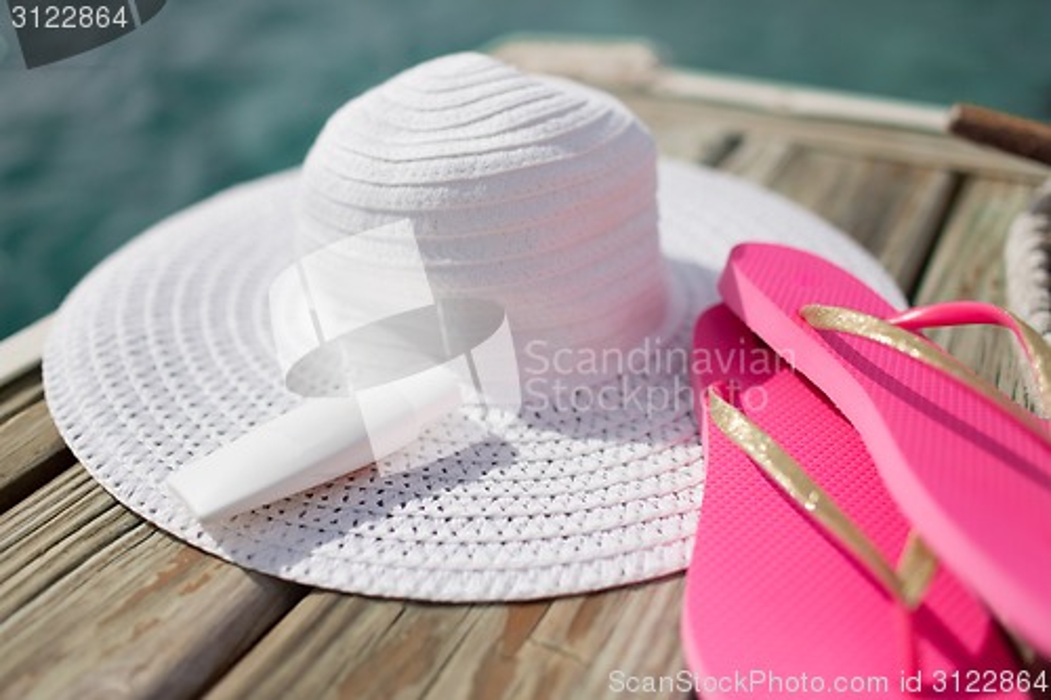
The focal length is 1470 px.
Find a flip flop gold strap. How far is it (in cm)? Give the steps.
Location: (827, 507)
Edges: (709, 404), (923, 593)
Size in the image = sqrt((923 - 709)**2 + (593 - 404)**2) = 286 px
Actual size ~ 11.5 cm
Depth = focal length * actual size / size in the image = 1470 * 11.5 / 286 = 59.1 cm
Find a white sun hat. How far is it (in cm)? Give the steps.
Location: (474, 232)
Edges: (51, 408), (877, 263)
Size in the image = sqrt((877 - 51)**2 + (408 - 263)**2) = 839 px
Actual size ~ 39.9 cm
Depth = focal length * actual size / size in the image = 1470 * 39.9 / 839 = 69.9 cm
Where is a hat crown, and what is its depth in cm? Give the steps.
Location: (501, 196)
Edges: (328, 125), (661, 268)
Size in the image = sqrt((661 - 328)**2 + (268 - 125)**2) = 362 px
Actual size ~ 17.2 cm
Depth = focal length * actual size / size in the image = 1470 * 17.2 / 362 = 69.8 cm
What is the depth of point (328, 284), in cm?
71.7
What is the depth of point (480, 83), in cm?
71.3
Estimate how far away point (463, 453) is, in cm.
67.6
